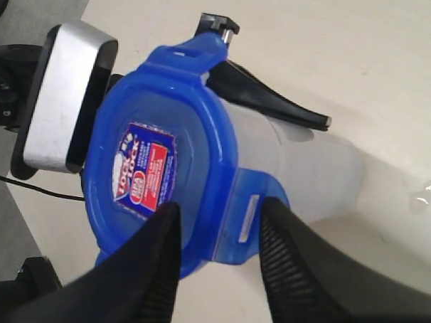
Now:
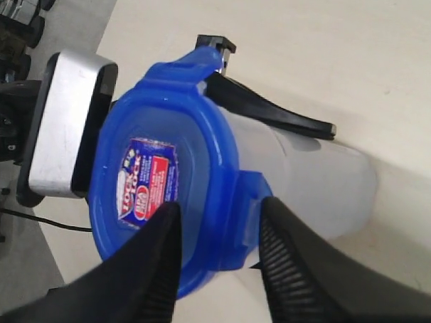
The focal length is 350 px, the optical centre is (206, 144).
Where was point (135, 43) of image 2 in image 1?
[119, 25]
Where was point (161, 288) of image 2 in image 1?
on the gripper
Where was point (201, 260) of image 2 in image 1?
moved
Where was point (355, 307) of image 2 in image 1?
on the gripper
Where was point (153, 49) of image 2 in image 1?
[138, 32]
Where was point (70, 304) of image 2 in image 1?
on the gripper
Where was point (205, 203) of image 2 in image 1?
moved
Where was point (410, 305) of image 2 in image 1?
on the gripper
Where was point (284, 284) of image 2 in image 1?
on the gripper
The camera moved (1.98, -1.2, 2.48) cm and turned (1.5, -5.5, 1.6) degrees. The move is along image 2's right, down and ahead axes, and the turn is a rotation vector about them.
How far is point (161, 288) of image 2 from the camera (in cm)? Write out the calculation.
In image 1: it moves with the camera, so can't triangulate
Estimated depth: about 8.1 cm
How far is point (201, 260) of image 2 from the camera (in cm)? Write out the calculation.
In image 1: it moved, so can't triangulate
Estimated depth: about 11.4 cm
